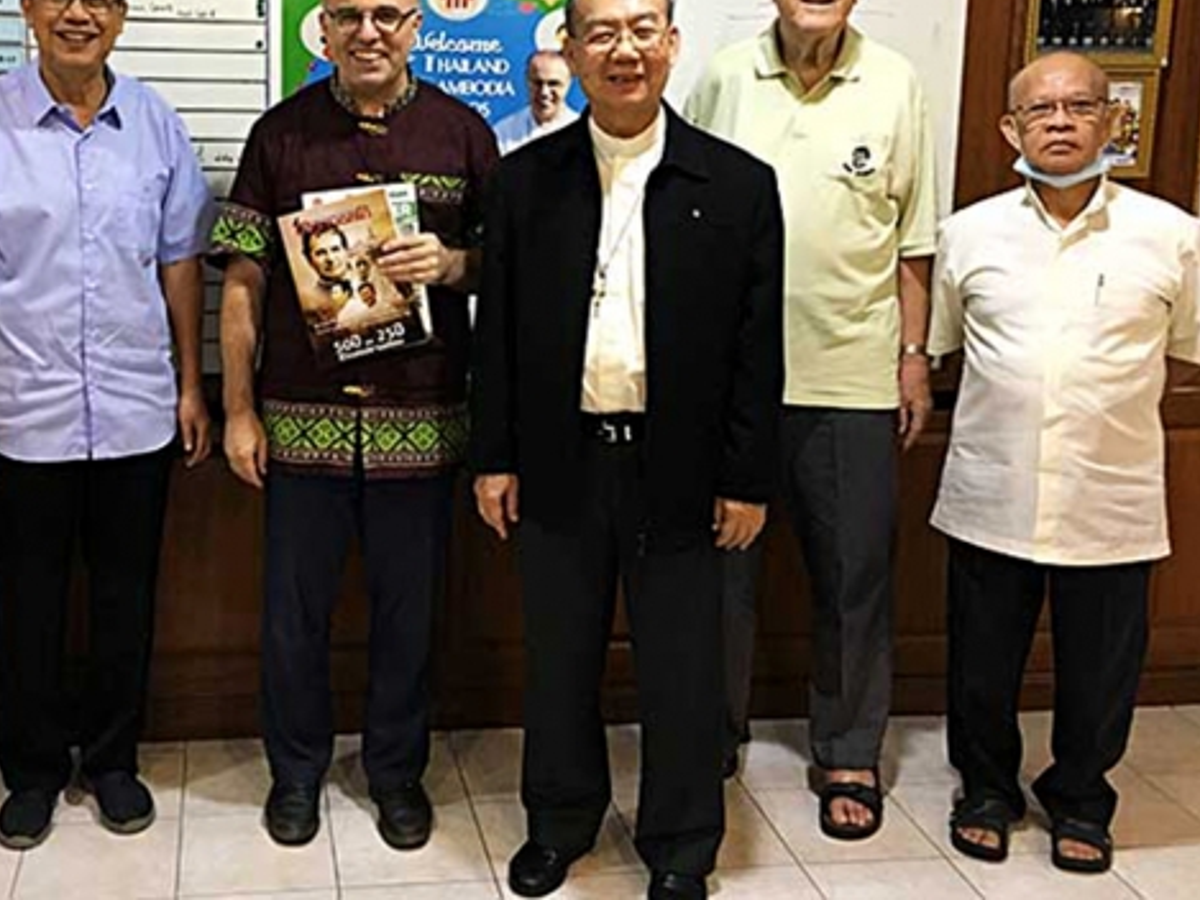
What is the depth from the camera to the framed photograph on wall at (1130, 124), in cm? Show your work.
Opposite edges: (1134, 70), (1132, 179)
Real span across the line of sight ≈ 24.1 cm
Apparent span = √((1134 - 1132)² + (179 - 70)²) = 109 px
Focal length ≈ 1480 px
Distance from the camera = focal length · real span / apparent span = 1480 · 24.1 / 109 = 327.2 cm
